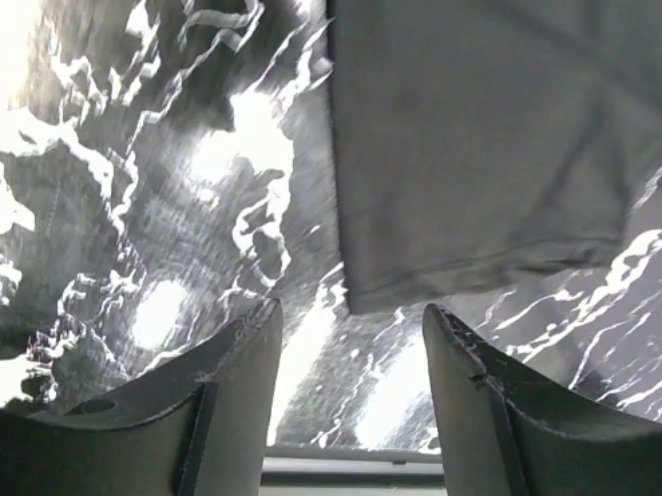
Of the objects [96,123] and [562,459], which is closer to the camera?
[562,459]

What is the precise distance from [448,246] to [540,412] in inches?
6.87

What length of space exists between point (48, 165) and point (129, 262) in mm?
47

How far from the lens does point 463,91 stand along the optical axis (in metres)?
0.19

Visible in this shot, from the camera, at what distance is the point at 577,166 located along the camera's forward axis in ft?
0.75

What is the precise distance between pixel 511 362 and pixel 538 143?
14.7 centimetres

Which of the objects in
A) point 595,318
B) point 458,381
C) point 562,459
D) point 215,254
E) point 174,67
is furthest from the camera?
point 595,318

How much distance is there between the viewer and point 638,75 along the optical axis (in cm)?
20.6

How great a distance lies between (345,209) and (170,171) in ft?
0.23

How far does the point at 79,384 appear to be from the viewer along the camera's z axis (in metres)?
0.24

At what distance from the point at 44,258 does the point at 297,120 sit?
0.11m

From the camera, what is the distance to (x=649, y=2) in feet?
0.61

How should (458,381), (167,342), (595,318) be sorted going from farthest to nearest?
(595,318)
(167,342)
(458,381)

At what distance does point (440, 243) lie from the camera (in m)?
0.24

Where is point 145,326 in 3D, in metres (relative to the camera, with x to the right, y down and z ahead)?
(-0.080, 0.034, 0.228)

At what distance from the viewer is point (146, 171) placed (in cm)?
18.5

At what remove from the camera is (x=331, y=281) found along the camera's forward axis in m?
0.24

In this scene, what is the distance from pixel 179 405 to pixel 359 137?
0.14 metres

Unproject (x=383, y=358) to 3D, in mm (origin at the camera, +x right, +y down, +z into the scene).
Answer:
(28, 60, 280)

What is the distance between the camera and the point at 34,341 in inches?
8.63

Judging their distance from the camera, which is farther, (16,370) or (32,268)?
(16,370)

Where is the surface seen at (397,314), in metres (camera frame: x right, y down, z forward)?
(0.034, 0.034, 0.261)
